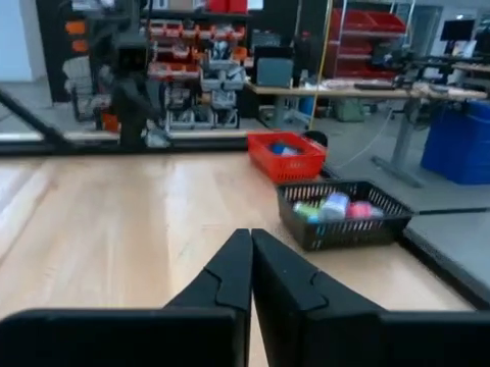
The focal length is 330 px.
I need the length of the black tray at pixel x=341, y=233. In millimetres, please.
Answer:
161 mm
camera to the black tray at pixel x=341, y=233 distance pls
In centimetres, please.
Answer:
40.2 cm
